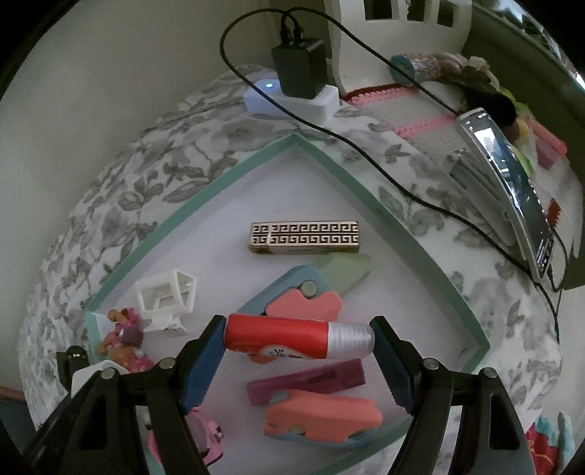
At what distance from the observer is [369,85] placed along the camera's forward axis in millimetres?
243

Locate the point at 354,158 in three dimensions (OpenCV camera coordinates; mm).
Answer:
(56, -95, 197)

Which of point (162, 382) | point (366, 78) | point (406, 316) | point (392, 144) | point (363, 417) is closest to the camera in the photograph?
point (162, 382)

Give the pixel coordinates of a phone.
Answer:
(512, 190)

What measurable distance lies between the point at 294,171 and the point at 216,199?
0.076m

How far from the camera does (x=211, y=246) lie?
189mm

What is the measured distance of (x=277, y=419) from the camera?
0.108 metres

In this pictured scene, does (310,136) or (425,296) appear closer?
(425,296)

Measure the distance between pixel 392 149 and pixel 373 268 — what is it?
0.427 ft

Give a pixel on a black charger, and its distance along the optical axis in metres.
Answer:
(300, 69), 0.165 metres

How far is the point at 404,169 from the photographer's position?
185 millimetres

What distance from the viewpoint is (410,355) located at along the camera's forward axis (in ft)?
0.259

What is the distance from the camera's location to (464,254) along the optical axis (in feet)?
0.492

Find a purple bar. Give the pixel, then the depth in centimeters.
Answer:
(307,380), 13.1 centimeters

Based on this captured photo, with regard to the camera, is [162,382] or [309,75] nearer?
[162,382]

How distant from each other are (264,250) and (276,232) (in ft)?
0.054

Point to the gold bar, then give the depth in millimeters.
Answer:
(305, 238), 159 millimeters

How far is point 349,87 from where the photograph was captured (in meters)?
0.239

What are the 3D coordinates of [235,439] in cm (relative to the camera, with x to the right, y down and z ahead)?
(-4.8, 14.5, 13.1)

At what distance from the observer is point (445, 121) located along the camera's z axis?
21.9cm

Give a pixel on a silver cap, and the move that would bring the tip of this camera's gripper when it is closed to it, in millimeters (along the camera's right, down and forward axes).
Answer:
[351,340], offset (25, 4, -28)

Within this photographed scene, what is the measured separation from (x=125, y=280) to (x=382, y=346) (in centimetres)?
23.5

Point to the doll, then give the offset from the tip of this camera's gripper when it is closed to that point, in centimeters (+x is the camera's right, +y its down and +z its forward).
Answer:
[124, 345], offset (-15.1, 4.1, 1.4)
